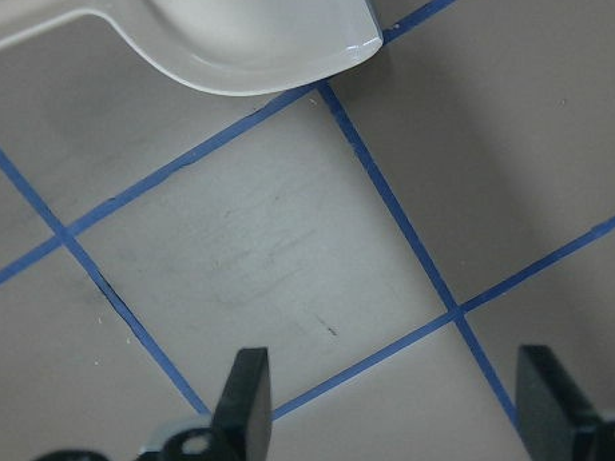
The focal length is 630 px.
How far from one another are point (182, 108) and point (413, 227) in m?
0.21

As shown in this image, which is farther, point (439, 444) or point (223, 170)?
point (439, 444)

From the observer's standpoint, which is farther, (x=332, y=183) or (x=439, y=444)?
(x=439, y=444)

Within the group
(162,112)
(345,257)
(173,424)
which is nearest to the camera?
(162,112)

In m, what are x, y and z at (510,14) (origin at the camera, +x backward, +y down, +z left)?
(-0.469, -0.167, -0.156)

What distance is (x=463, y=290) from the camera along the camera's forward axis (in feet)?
1.78

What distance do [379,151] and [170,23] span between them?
0.607 feet

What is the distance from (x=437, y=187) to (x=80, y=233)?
0.29 meters

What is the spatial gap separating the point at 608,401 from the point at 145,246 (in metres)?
0.45

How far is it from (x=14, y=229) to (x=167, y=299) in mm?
132

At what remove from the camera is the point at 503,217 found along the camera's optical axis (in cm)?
52.2

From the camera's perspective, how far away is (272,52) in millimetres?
472

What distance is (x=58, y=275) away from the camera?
20.73 inches

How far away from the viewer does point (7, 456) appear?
581 millimetres

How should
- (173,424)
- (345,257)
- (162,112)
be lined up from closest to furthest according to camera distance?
1. (162,112)
2. (345,257)
3. (173,424)

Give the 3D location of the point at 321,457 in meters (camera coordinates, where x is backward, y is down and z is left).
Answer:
(-0.595, 0.214, -0.014)

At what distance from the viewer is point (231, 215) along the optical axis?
1.689ft

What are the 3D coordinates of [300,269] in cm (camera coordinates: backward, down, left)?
(-53.2, 3.3, 0.6)

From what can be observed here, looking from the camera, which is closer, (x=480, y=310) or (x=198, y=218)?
(x=198, y=218)

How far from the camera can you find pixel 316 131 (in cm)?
49.4

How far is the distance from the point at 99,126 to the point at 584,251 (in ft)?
1.37

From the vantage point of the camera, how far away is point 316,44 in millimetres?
470

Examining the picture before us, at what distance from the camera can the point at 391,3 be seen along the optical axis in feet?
1.52
